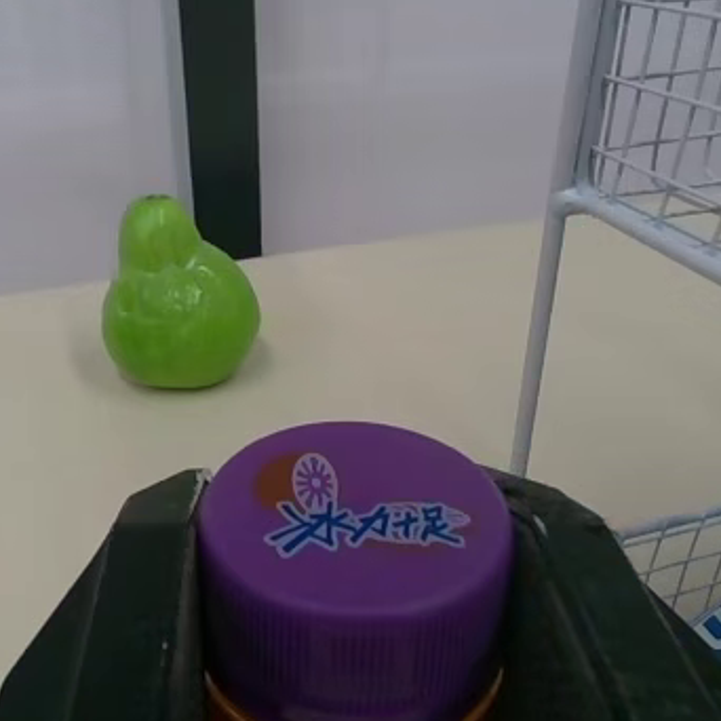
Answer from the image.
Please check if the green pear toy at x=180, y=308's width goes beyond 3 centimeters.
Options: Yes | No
Yes
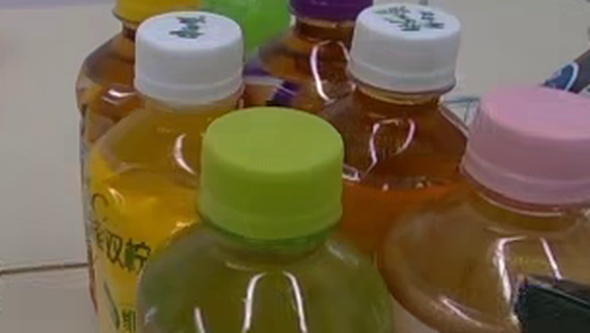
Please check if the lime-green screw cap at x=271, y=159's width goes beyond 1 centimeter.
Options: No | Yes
Yes
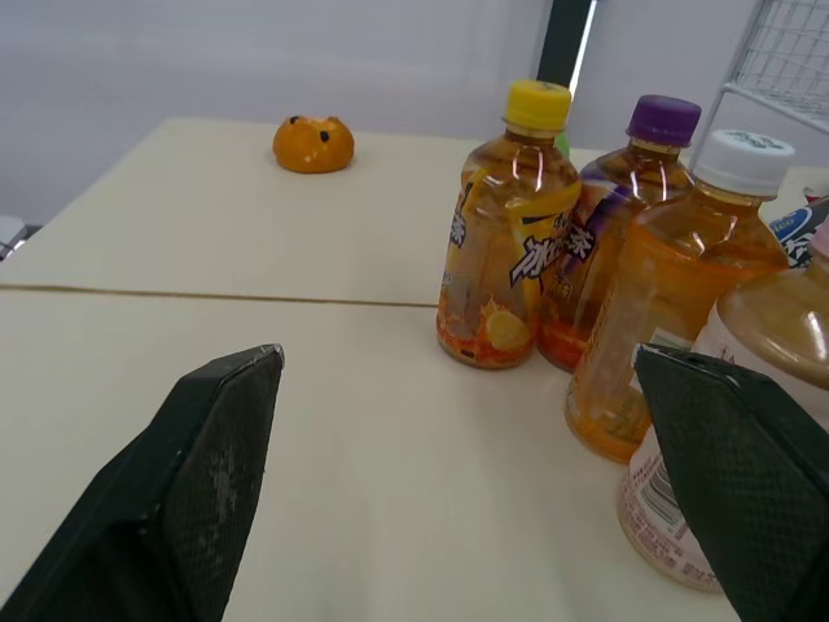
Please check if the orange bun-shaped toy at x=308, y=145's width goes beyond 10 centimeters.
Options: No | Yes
No
